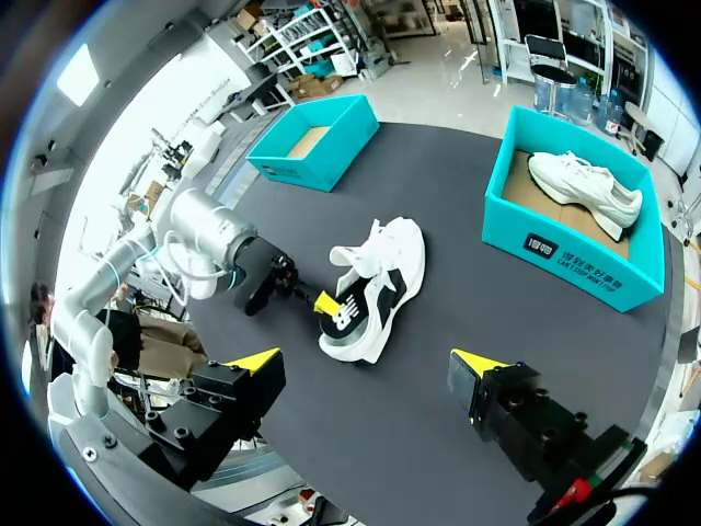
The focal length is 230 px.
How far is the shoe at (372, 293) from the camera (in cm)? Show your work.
Actual size ≈ 23.0 cm
Endpoints: (363, 359), (382, 227)
Size in the image = sqrt((382 - 363)^2 + (359 - 227)^2) = 133 px
Depth = focal length * actual size / size in the image = 230 * 23.0 / 133 = 39.8 cm
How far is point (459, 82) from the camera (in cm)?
178.5
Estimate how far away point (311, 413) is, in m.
0.414
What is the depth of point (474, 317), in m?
0.370
